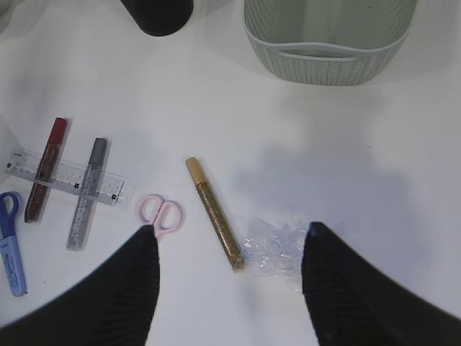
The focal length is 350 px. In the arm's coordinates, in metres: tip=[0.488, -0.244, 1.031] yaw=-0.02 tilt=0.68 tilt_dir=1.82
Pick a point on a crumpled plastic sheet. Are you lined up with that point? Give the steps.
Crumpled plastic sheet: at (276, 249)
Spot straight below the gripper: (274, 236)
Error right in the picture ≈ 0.001 m
Error up in the picture ≈ -0.012 m
Picture right, in the arm's axes = (cos(yaw), sin(yaw)) = (cos(-0.02), sin(-0.02)) = (1.000, -0.020)
Picture up, in the arm's axes = (-sin(yaw), cos(yaw)) = (0.020, 1.000)
Move = error right * picture right + error up * picture up = 0.001 * (1.000, -0.020) + (-0.012) * (0.020, 1.000) = (0.001, -0.012) m
Target = tip + move = (0.488, -0.244) + (0.001, -0.012) = (0.489, -0.256) m
Length of the move = sqrt(0.001^2 + (-0.012)^2) = 0.012 m
Lined up (within 0.02 m)? 0.012 < 0.02, so yes
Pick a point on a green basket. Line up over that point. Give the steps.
Green basket: at (328, 32)
Spot straight below the gripper: (274, 236)
Error right in the picture ≈ 0.068 m
Error up in the picture ≈ 0.224 m
Picture right, in the arm's axes = (cos(yaw), sin(yaw)) = (cos(-0.02), sin(-0.02)) = (1.000, -0.020)
Picture up, in the arm's axes = (-sin(yaw), cos(yaw)) = (0.020, 1.000)
Move = error right * picture right + error up * picture up = 0.068 * (1.000, -0.020) + 0.224 * (0.020, 1.000) = (0.072, 0.223) m
Target = tip + move = (0.488, -0.244) + (0.072, 0.223) = (0.560, -0.021) m
Length of the move = sqrt(0.072^2 + 0.223^2) = 0.234 m
Already lined up (within 0.02 m)? 0.234 >= 0.02, so no
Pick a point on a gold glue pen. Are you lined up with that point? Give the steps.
Gold glue pen: at (213, 213)
Spot straight below the gripper: (274, 236)
Error right in the picture ≈ -0.061 m
Error up in the picture ≈ 0.024 m
Picture right, in the arm's axes = (cos(yaw), sin(yaw)) = (cos(-0.02), sin(-0.02)) = (1.000, -0.020)
Picture up, in the arm's axes = (-sin(yaw), cos(yaw)) = (0.020, 1.000)
Move = error right * picture right + error up * picture up = -0.061 * (1.000, -0.020) + 0.024 * (0.020, 1.000) = (-0.061, 0.025) m
Target = tip + move = (0.488, -0.244) + (-0.061, 0.025) = (0.427, -0.219) m
Length of the move = sqrt((-0.061)^2 + 0.025^2) = 0.066 m
Lined up (within 0.02 m)? 0.066 >= 0.02, so no
